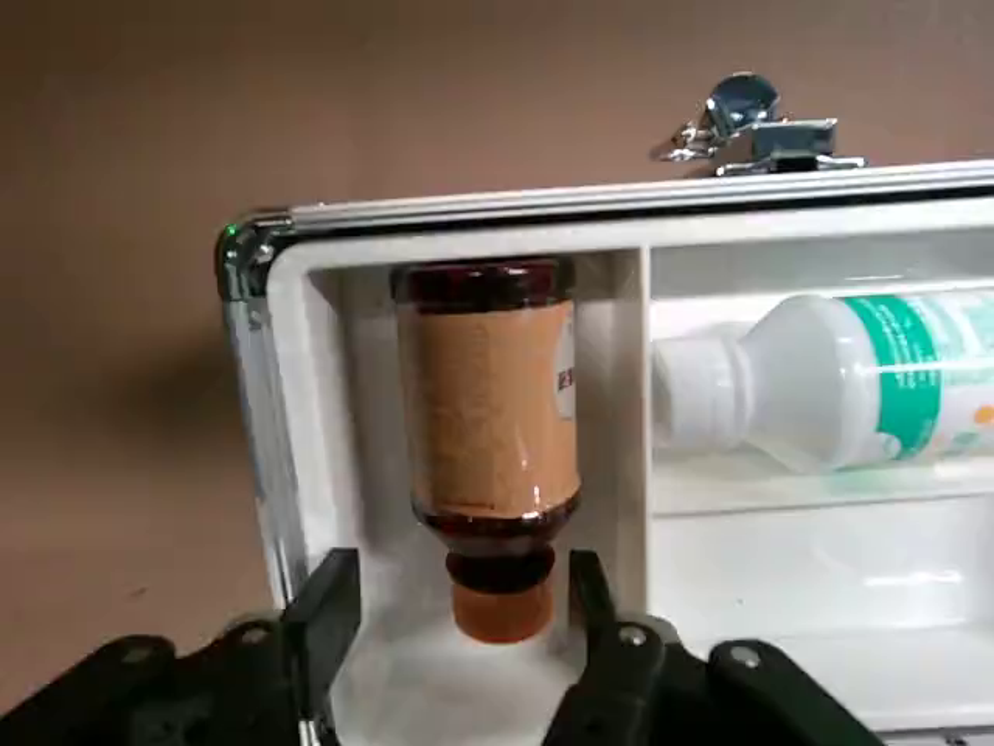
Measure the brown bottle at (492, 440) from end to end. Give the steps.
Real span ≈ 9.4 cm
Endpoints: (482, 261), (505, 640)
Span in pixels = √((505 − 482)² + (640 − 261)²) = 380 px
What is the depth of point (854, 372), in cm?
13.4
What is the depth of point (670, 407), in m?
0.14
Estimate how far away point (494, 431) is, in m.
0.14
